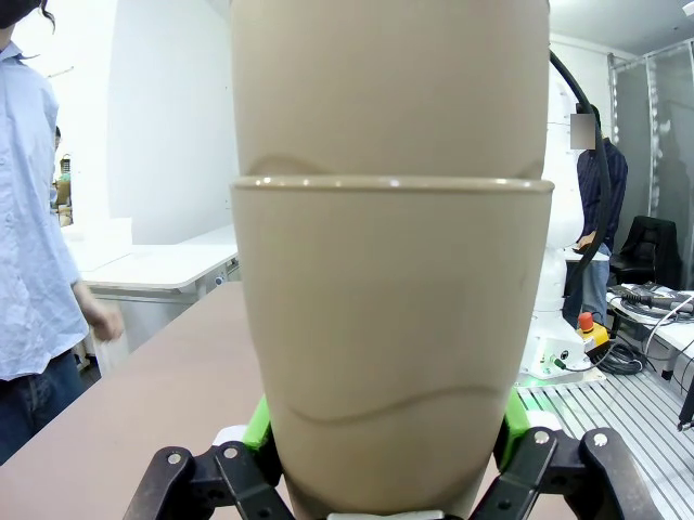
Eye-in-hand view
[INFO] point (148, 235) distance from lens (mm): 2054
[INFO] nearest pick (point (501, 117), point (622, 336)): point (501, 117)
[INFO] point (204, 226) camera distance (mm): 2833
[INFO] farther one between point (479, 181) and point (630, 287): point (630, 287)
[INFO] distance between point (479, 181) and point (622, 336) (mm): 1188
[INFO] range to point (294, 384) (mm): 80
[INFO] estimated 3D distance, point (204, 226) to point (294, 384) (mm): 2973
